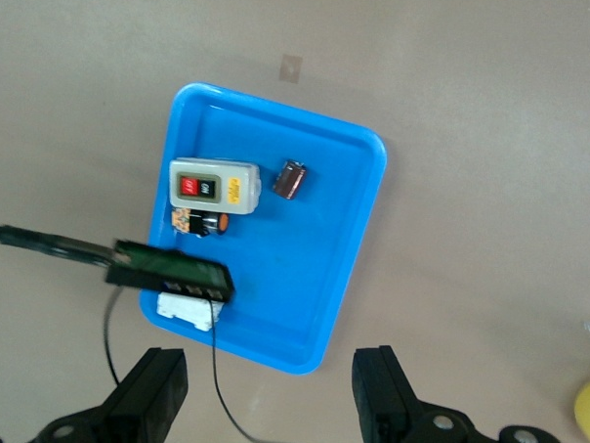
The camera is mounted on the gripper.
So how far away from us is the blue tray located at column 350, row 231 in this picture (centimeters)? 46 cm
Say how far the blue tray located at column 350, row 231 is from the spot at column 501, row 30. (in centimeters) 27 cm
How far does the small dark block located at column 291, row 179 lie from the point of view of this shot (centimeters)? 45 cm
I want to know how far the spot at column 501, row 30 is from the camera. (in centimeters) 40 cm
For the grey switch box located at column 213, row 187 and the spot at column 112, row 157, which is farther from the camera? The spot at column 112, row 157
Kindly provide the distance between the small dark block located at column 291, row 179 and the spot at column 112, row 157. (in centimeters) 25 cm
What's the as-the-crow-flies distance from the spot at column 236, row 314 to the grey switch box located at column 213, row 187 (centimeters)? 20 cm
